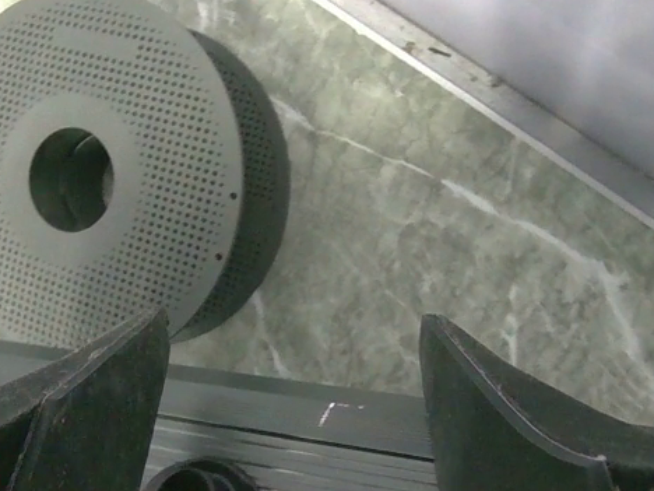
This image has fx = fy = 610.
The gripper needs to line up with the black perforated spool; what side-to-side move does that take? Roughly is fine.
12cm left
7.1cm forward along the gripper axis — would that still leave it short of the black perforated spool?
yes
